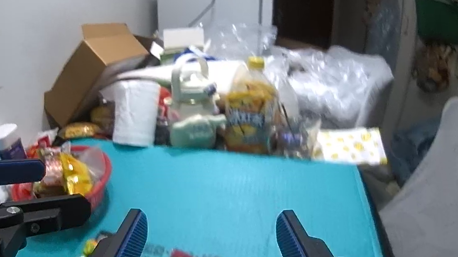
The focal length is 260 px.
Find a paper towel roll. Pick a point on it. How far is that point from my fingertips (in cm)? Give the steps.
Where the fingertips would meet: pixel (213, 217), depth: about 12.9 cm
Paper towel roll: pixel (135, 98), depth: about 48.8 cm
Forward = object depth - fingertip depth = 48.8 - 12.9 = 35.9 cm
Right of the fingertips: about -15.4 cm
Down from the fingertips: about -13.3 cm
Total distance = sqrt(forward^2 + right^2 + down^2) = sqrt(35.9^2 + (-15.4)^2 + (-13.3)^2) = 41.3 cm
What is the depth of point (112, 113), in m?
0.60
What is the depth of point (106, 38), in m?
0.56
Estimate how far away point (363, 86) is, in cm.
58.2
